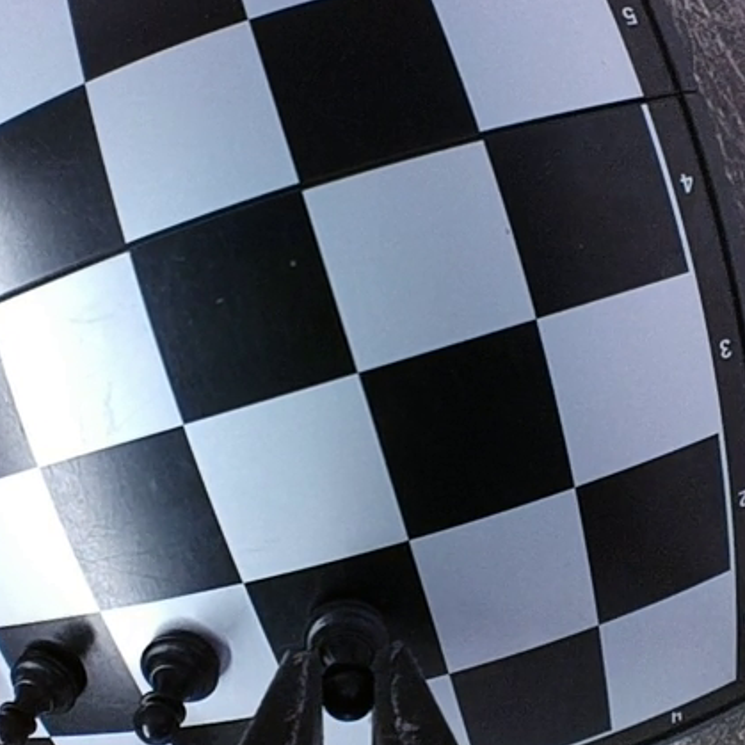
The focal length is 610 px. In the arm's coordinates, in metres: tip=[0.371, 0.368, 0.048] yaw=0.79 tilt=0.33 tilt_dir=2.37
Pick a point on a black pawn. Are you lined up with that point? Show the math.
Black pawn: pixel (180, 664)
Spot straight below the gripper: (347, 630)
Offset right in the picture ~ -0.032 m
Offset up in the picture ~ -0.006 m
Picture right, in the arm's axes = (cos(yaw), sin(yaw)) = (cos(0.79), sin(0.79)) = (0.704, 0.710)
Picture up, in the arm's axes = (-sin(yaw), cos(yaw)) = (-0.710, 0.704)
Move = offset right * picture right + offset up * picture up = -0.032 * (0.704, 0.710) + (-0.006) * (-0.710, 0.704) = (-0.018, -0.027) m
Target = tip + move = (0.371, 0.368) + (-0.018, -0.027) = (0.353, 0.341) m
Length of the move = sqrt((-0.018)**2 + (-0.027)**2) = 0.032 m
Lined up (within 0.02 m)? 0.032 >= 0.02, so no
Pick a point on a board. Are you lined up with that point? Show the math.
Board: pixel (248, 278)
Spot straight below the gripper: (347, 630)
Offset right in the picture ~ -0.016 m
Offset up in the picture ~ 0.064 m
Picture right, in the arm's axes = (cos(yaw), sin(yaw)) = (cos(0.79), sin(0.79)) = (0.704, 0.710)
Picture up, in the arm's axes = (-sin(yaw), cos(yaw)) = (-0.710, 0.704)
Move = offset right * picture right + offset up * picture up = -0.016 * (0.704, 0.710) + 0.064 * (-0.710, 0.704) = (-0.057, 0.034) m
Target = tip + move = (0.371, 0.368) + (-0.057, 0.034) = (0.314, 0.402) m
Length of the move = sqrt((-0.057)**2 + 0.034**2) = 0.066 m
Lined up (within 0.02 m)? 0.066 >= 0.02, so no
